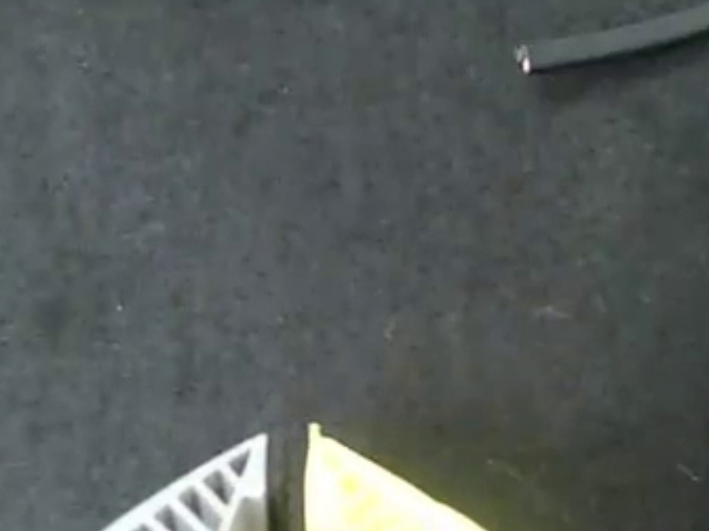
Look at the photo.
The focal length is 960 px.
> What's the straight distance from the point at <60, 102> over to the point at <224, 93>?
a) 7.8 cm b) 2.9 cm c) 1.8 cm d) 4.8 cm
b) 2.9 cm
> So how far is the point at <511, 192> from the point at <321, 60>?
a) 4.1 cm b) 8.1 cm c) 2.1 cm
a) 4.1 cm
> What's the range from the camera to the point at <646, 348>?
a) 24.4 cm b) 9.8 cm c) 15.5 cm d) 6.2 cm
c) 15.5 cm
> Distance of the point at <511, 192> from the lens?
a) 16.3 cm b) 30.5 cm
a) 16.3 cm
> Checking: how far is the point at <395, 363> from my camera right now?
a) 33.0 cm b) 15.5 cm c) 70.4 cm d) 7.3 cm
b) 15.5 cm
> Distance from camera to the point at <321, 60>: does it exceed 30 cm?
a) Yes b) No
b) No
> Estimate how far from the lens the point at <448, 304> is.
a) 31.7 cm b) 15.8 cm c) 3.9 cm d) 7.8 cm
b) 15.8 cm
